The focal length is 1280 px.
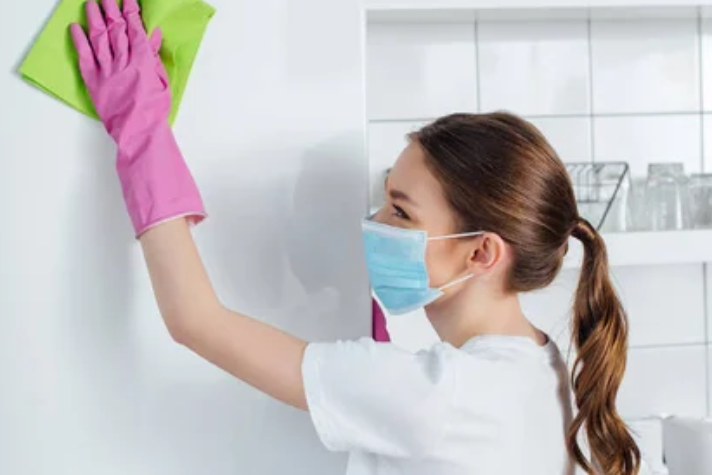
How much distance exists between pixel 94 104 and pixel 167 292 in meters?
0.20

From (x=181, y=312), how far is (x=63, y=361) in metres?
0.15

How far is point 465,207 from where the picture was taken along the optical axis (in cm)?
133

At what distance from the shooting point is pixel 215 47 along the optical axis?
4.29ft

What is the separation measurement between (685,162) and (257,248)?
114 centimetres

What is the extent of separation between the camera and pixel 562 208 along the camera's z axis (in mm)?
1372

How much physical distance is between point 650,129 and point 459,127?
97 cm

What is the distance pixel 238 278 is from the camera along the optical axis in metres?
1.33

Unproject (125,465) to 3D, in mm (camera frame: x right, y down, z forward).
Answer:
(-241, 238, 1323)

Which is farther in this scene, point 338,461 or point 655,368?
point 655,368

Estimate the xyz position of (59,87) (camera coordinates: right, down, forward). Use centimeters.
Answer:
(-30, -15, 127)

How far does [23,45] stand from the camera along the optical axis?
49.7 inches

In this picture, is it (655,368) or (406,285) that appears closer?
(406,285)

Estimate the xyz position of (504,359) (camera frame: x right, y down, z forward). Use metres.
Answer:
(0.15, 0.12, 1.31)

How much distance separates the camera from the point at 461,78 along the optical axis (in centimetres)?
215

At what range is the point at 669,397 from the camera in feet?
7.47

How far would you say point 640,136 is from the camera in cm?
223

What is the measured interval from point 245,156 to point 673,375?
1.21 m

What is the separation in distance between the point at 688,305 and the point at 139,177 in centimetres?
132

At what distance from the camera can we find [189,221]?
1.30 metres
